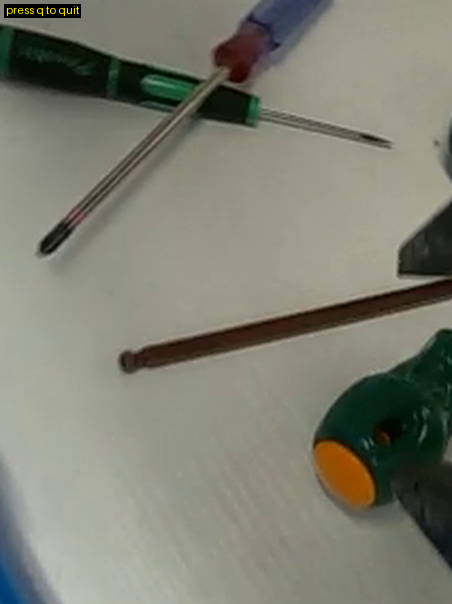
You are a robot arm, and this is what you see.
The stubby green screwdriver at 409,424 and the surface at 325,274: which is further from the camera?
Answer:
The surface at 325,274
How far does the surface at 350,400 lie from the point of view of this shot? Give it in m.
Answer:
0.235 m
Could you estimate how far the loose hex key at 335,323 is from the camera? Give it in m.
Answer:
0.268 m
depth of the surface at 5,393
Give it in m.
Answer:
0.247 m
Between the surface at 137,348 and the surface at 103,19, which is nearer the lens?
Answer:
The surface at 137,348
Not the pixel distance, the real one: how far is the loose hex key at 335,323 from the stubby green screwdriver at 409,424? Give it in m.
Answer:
0.050 m
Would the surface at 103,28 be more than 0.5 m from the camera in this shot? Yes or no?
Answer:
No
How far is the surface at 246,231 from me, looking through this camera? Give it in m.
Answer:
0.281 m
